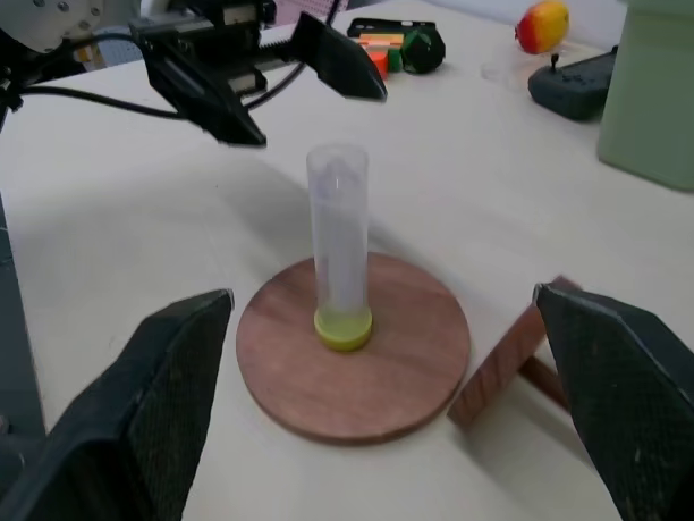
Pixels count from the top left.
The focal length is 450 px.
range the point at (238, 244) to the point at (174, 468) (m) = 0.297
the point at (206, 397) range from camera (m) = 0.085
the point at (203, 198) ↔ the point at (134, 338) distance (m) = 0.357
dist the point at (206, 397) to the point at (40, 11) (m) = 0.267
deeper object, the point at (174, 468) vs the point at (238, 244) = point at (238, 244)
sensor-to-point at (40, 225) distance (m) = 0.387
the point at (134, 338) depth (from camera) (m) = 0.072
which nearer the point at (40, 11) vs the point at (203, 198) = point at (40, 11)
